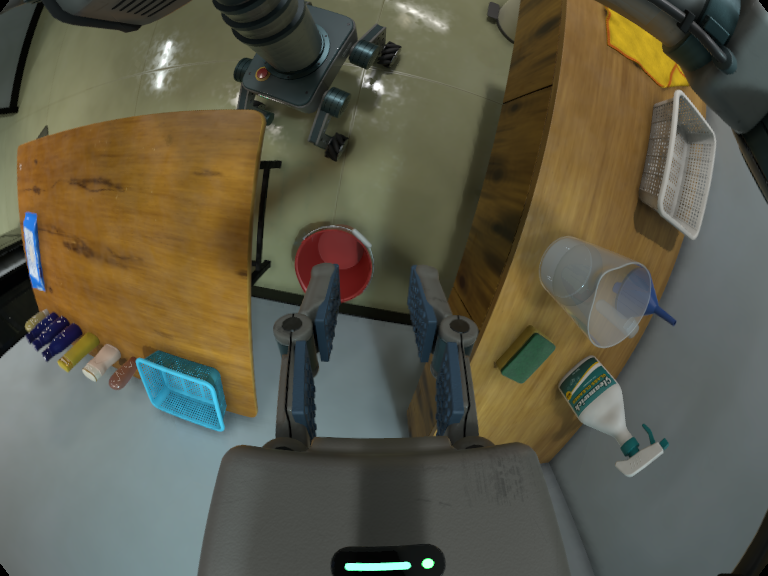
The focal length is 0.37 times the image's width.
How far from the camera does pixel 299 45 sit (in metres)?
0.456

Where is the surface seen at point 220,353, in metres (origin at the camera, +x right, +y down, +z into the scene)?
(-0.363, 0.145, 0.549)

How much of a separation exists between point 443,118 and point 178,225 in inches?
40.58

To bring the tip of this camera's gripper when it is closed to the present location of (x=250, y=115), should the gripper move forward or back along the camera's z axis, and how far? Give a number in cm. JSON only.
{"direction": "forward", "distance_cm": 22.5}

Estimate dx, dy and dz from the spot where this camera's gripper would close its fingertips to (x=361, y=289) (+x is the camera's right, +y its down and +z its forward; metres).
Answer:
(-0.078, 0.000, 0.904)

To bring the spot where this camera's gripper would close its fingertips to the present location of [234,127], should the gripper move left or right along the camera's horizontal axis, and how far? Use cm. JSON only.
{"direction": "left", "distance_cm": 23.8}

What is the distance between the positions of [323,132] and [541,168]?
713 millimetres

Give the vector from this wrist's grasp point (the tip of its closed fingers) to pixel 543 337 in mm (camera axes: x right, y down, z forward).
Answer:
(268, 76, 279)

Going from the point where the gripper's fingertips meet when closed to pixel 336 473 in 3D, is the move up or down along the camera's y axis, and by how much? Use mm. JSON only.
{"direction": "down", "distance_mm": 30}

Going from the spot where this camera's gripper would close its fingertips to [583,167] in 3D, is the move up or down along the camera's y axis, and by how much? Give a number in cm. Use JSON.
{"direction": "up", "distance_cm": 18.8}

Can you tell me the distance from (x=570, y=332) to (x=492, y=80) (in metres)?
1.083

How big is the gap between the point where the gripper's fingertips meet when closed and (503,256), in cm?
34.9

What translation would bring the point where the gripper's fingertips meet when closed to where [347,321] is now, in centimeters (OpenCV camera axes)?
(-15.3, 13.8, 107.8)

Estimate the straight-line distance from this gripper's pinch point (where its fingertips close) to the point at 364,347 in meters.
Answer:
0.964

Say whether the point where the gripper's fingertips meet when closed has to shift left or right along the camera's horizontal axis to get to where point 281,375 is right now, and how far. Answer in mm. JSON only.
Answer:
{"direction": "left", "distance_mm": 31}

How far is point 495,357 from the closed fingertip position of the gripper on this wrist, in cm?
40.4

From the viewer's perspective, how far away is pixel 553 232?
1.225 feet

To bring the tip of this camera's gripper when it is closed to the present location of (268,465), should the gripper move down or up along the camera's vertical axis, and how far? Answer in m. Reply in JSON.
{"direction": "down", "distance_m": 0.029}

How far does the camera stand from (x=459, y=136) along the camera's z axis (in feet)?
3.409

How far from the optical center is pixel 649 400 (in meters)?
0.405
